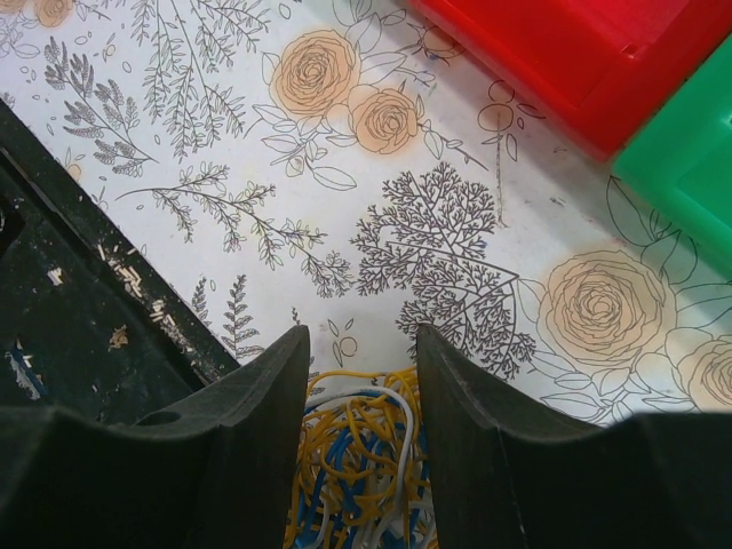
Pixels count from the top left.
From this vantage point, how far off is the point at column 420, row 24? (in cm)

18 cm

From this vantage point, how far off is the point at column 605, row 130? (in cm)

12 cm

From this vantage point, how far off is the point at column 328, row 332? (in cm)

18 cm

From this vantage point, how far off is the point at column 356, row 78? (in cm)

18 cm

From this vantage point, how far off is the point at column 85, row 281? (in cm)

23 cm

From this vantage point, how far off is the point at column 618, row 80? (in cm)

11 cm

